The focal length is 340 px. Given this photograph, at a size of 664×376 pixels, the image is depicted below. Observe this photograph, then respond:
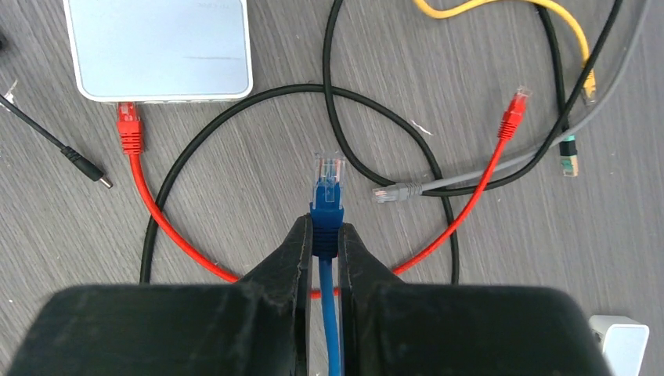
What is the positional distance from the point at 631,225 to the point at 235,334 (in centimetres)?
51.0

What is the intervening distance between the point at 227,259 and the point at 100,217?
0.091 m

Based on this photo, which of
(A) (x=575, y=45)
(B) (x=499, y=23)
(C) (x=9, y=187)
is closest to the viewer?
(C) (x=9, y=187)

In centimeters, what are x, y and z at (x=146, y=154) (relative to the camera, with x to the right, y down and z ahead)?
(-13.1, -2.4, 23.6)

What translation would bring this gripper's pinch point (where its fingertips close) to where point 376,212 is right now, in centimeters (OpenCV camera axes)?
(4.0, 0.4, 14.4)

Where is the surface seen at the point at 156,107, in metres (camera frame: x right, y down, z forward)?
(-0.124, -0.057, 0.234)

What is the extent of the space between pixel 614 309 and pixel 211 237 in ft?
1.538

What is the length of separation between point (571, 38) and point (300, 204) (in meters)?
0.311

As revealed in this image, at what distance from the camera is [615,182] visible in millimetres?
376

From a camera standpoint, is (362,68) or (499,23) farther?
(499,23)

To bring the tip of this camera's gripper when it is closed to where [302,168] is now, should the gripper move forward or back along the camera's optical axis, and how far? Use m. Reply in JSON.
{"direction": "forward", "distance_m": 0.121}

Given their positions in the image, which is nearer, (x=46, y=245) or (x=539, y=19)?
(x=46, y=245)

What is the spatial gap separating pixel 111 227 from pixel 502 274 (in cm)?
35.2

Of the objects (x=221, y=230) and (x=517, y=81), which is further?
(x=517, y=81)

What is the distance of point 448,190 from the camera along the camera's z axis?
30.4cm

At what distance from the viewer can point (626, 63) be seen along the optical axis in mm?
338

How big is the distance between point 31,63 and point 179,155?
0.331 feet

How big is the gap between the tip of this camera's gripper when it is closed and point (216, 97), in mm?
132

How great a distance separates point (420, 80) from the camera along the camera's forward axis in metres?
0.290

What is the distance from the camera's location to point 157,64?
21.1 centimetres

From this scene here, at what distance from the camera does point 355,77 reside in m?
0.273

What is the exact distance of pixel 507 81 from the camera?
1.037 feet

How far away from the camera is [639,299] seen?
1.361 feet

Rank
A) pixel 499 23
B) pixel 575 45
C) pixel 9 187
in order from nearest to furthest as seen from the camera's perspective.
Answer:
pixel 9 187
pixel 499 23
pixel 575 45

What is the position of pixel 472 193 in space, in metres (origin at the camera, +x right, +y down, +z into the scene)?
(0.126, 0.004, 0.308)

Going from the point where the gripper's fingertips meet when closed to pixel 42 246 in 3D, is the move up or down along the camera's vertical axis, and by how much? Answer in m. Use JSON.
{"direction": "down", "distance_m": 0.022}

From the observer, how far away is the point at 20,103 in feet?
0.693
